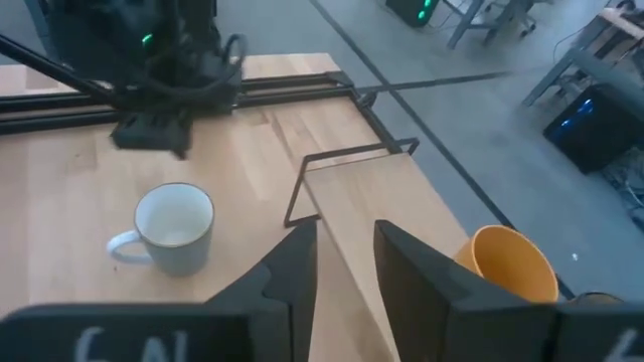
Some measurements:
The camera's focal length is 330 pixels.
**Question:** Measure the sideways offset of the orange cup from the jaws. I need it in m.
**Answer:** From here, 0.17 metres to the right.

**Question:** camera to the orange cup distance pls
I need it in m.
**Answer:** Its depth is about 0.33 metres.

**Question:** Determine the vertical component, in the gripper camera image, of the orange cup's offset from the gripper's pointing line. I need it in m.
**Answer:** Nudge it 0.14 metres down.

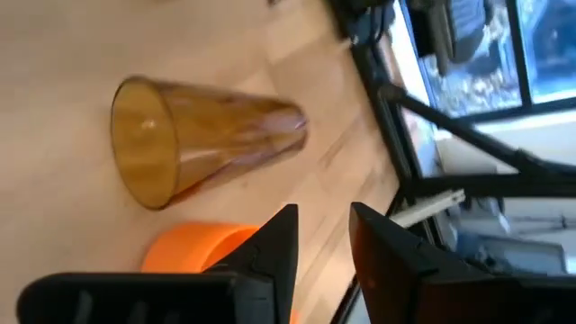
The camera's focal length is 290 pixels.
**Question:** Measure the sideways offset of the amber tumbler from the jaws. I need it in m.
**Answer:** From here, 0.07 metres to the left.

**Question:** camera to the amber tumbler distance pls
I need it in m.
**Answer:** Its depth is about 0.18 metres.

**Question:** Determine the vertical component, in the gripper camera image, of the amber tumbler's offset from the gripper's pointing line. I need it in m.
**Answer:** Nudge it 0.01 metres up.

